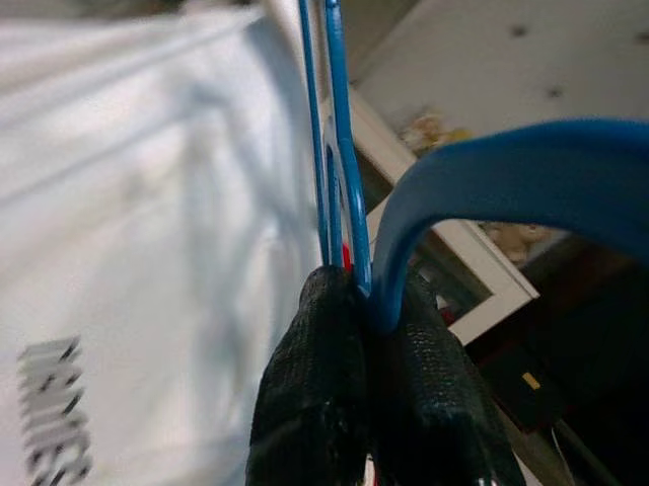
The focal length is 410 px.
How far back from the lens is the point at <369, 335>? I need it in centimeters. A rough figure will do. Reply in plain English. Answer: Relative to the camera, the point at <369, 335> sits at a depth of 7 centimeters.
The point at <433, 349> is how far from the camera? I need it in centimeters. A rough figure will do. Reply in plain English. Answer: From the viewpoint of this photo, the point at <433, 349> is 6 centimeters away.
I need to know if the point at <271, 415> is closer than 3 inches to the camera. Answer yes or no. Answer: yes
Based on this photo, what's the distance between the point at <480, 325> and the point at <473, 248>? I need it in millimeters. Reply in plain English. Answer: Measured in 3D, the distance from the point at <480, 325> to the point at <473, 248> is 203 millimeters.
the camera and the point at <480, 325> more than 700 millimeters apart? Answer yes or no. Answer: yes
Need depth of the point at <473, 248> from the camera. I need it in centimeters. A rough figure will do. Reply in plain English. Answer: The estimated depth of the point at <473, 248> from the camera is 104 centimeters.
